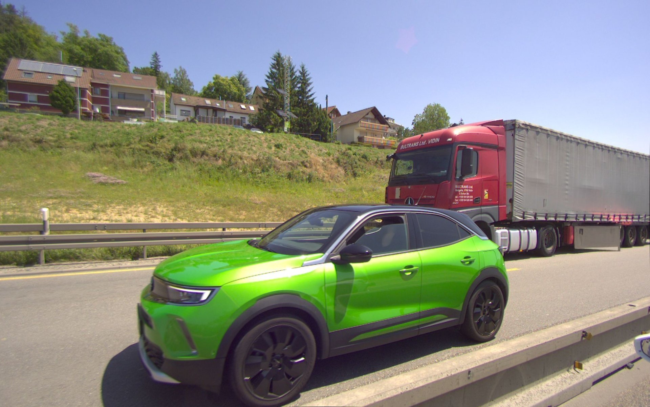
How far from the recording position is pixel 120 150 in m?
30.9

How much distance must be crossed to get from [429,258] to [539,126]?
955cm

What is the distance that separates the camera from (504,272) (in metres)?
3.94

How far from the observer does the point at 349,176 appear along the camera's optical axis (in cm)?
3793

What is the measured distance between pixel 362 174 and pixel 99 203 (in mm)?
28513

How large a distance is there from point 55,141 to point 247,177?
1886cm

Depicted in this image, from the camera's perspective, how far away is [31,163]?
1000 inches

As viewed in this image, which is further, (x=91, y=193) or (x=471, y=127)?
(x=91, y=193)

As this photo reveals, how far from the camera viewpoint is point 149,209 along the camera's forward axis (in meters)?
16.4

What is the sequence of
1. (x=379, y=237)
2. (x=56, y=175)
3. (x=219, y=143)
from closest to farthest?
(x=379, y=237)
(x=56, y=175)
(x=219, y=143)

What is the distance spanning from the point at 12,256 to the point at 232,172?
22.2 m

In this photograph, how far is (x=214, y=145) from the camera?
32860 mm

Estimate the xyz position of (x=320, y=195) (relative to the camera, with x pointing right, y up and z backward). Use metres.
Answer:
(-0.54, 0.84, -27.22)

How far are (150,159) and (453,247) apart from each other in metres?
31.0

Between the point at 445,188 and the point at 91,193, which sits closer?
the point at 445,188

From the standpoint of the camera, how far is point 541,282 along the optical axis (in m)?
6.67

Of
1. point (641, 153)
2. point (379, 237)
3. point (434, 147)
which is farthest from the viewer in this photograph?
point (641, 153)

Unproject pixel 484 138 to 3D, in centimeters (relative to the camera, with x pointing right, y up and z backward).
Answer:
(431, 177, -915)

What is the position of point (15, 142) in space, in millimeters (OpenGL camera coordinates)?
(-27838, 5398, -29716)

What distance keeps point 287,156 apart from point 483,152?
27.4m

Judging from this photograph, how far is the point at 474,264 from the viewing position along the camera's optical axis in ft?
12.0

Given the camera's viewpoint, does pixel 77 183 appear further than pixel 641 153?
Yes

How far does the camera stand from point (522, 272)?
4194 mm
